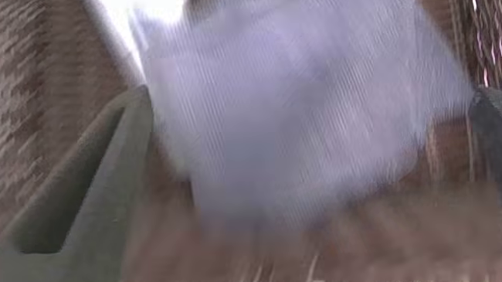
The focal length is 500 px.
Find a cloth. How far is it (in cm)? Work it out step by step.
Position in the image: (297, 91)
Endpoints: (167, 158), (427, 15)
Size in the image = √((427 − 167)² + (158 − 15)²) = 297 px
Actual size ≈ 16.5 cm
Distance from the camera = focal length × actual size / size in the image = 500 × 16.5 / 297 = 27.8 cm
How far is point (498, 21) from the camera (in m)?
0.261
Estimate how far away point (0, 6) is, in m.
0.256
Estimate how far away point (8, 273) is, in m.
0.071
